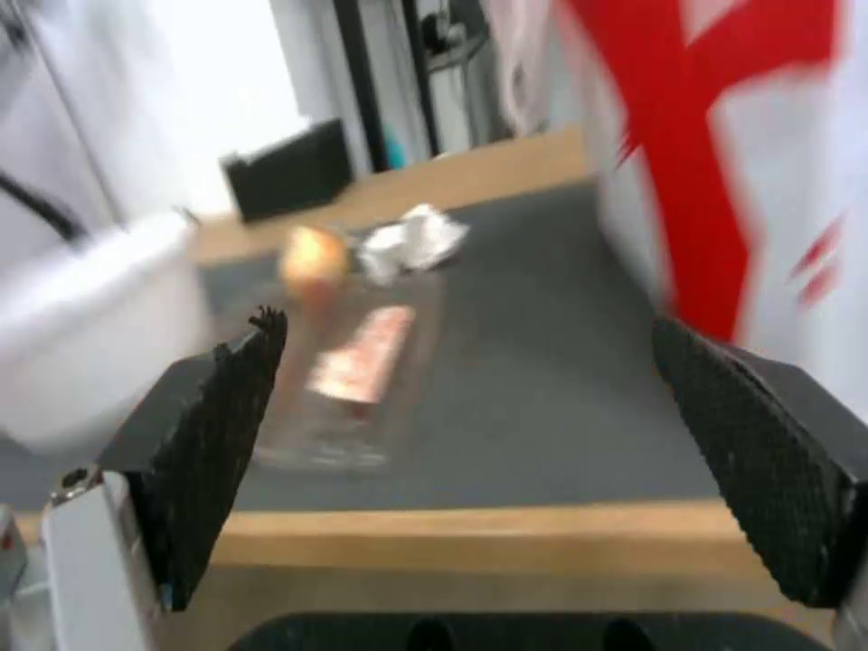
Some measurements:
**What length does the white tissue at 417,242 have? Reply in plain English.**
Somewhere around 0.100 m.

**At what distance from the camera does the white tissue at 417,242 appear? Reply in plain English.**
The camera is 0.453 m from the white tissue at 417,242.

